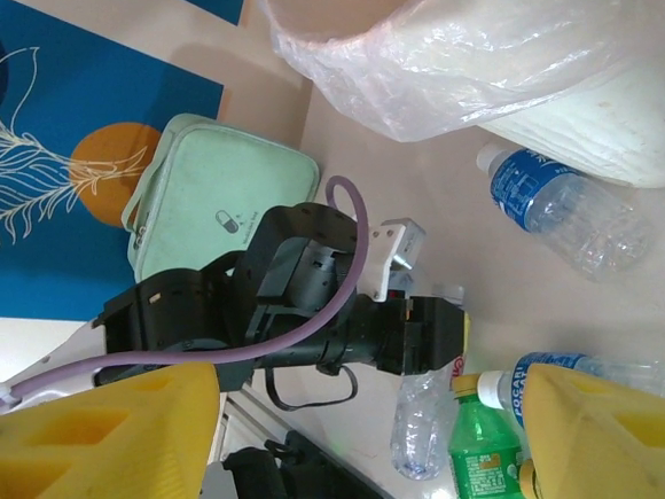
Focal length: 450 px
Operator: Is the green bottle at pixel (485, 447) inside a full-height crop that spans from the image's left edge to the gripper?
Robot: No
Operator: If this photo were flipped horizontally, which side would the white cap at pixel (487, 387) be on, left or right?
Robot: Left
